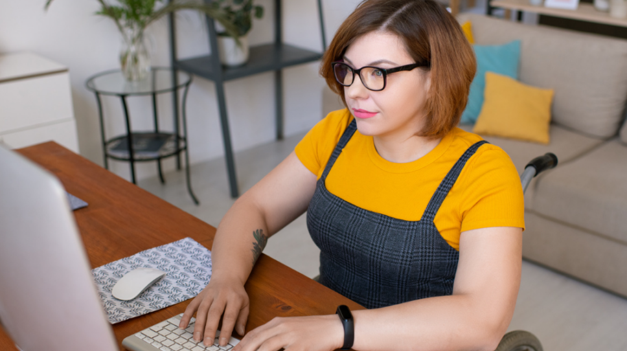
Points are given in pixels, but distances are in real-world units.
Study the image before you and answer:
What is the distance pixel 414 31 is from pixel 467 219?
1.13 ft

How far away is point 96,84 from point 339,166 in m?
1.79

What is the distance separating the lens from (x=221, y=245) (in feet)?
3.57

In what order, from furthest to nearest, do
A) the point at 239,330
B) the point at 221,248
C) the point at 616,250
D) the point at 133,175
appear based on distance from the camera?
the point at 133,175 > the point at 616,250 > the point at 221,248 > the point at 239,330

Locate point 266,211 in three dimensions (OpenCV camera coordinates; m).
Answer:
(-0.10, 0.08, 1.24)

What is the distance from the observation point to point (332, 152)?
124cm

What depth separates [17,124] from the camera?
2.26 m

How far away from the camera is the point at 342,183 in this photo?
118 centimetres

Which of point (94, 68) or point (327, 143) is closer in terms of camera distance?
point (327, 143)

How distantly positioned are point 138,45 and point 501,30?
181 cm

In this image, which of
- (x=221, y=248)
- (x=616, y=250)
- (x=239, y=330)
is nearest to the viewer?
(x=239, y=330)

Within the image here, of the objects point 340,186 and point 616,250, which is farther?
point 616,250

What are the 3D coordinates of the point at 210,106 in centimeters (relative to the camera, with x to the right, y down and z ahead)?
(-60, -40, 336)

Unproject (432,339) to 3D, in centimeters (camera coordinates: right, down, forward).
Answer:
(18, 25, 86)

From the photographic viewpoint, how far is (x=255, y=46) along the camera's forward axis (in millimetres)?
3391

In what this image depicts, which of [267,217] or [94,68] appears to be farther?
[94,68]

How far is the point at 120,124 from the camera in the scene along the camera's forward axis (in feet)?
9.81

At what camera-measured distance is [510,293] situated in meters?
0.92

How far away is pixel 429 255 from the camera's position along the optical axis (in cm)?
105

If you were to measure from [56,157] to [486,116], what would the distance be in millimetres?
1882

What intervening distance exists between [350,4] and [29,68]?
2.28 meters

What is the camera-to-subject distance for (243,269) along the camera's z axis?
3.39 ft

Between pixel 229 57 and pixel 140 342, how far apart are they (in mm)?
2291
